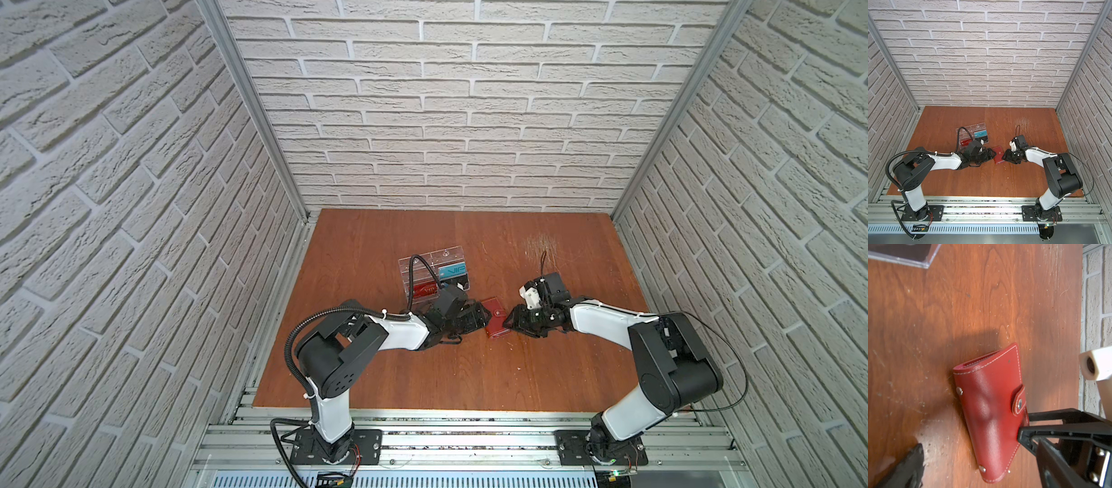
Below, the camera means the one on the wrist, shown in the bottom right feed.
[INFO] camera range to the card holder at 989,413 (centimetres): 10.9
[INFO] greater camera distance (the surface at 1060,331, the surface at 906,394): surface at 1060,331
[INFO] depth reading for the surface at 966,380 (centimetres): 9.8
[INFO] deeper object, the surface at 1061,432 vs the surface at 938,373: surface at 1061,432
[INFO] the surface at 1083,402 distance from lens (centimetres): 53.8
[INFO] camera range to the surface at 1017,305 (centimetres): 19.0
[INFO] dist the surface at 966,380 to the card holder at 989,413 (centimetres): 3.3
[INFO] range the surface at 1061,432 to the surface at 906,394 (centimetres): 14.2
